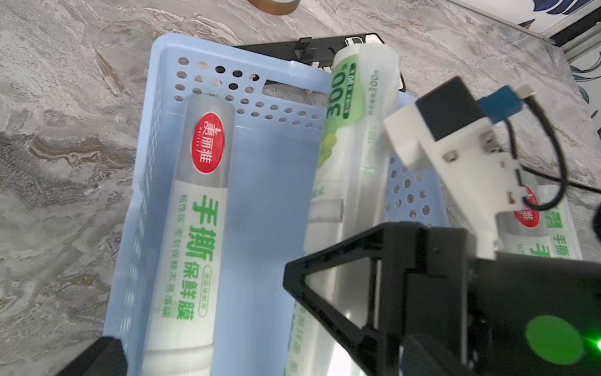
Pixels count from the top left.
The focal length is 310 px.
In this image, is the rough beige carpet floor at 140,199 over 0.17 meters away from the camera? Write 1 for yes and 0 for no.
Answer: I can't tell, because I don't see any rough beige carpet floor.
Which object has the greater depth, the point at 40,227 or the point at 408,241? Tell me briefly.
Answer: My answer is the point at 40,227.
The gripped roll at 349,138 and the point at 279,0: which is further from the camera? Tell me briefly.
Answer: I think the point at 279,0.
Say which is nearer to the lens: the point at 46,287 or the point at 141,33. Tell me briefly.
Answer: That's the point at 46,287.
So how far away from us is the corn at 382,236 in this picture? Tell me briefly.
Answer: I can't tell, because I don't see any corn.
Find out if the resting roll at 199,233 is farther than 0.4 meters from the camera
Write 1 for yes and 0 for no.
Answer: 0
